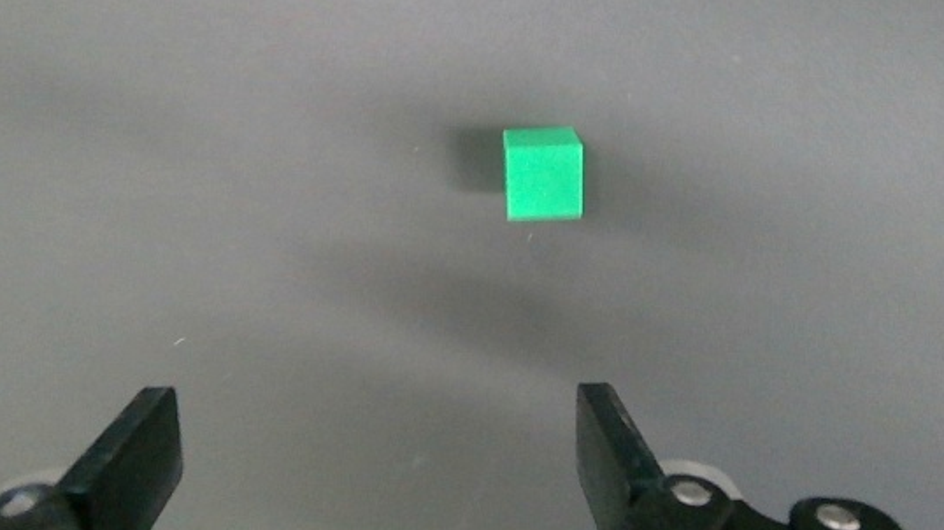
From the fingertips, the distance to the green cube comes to 17 centimetres.
